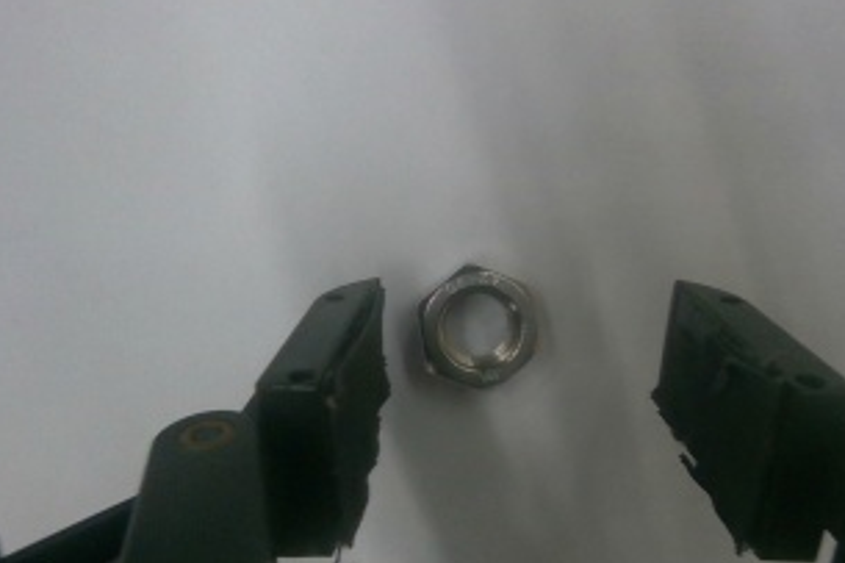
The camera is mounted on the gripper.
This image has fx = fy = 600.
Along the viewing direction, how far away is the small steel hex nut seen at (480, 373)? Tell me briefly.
Roughly 11.0 cm.

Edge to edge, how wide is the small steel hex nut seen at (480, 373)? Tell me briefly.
Close to 2.1 cm.

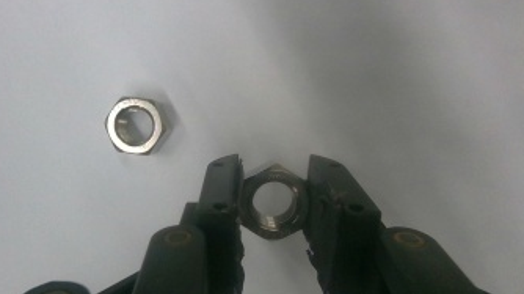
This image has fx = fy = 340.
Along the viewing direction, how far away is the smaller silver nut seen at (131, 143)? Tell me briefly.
Roughly 13.2 cm.

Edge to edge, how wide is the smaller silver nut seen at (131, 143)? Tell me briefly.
Close to 2.3 cm.

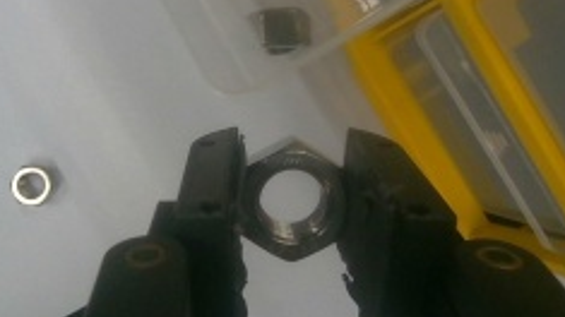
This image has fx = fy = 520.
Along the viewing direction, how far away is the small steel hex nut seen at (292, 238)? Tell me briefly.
Roughly 11.0 cm.

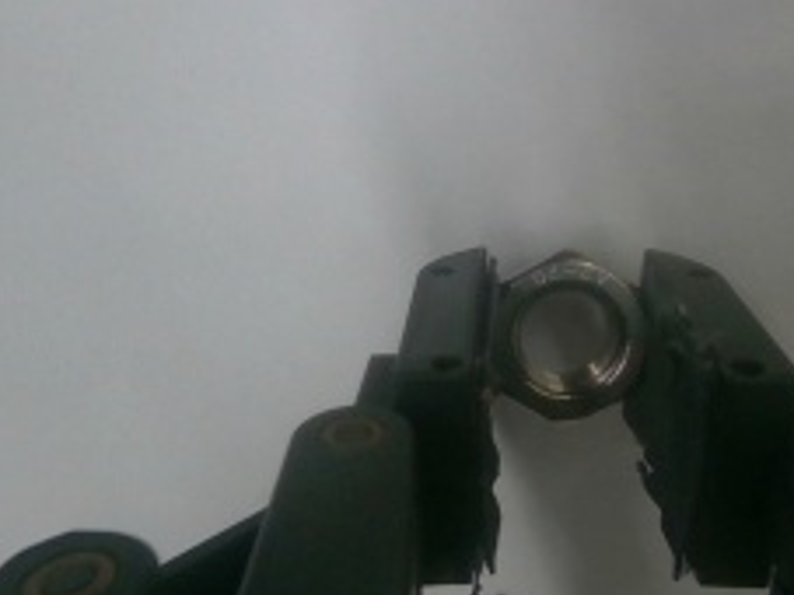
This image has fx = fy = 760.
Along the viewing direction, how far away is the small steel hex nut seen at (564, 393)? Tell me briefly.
Roughly 8.8 cm.

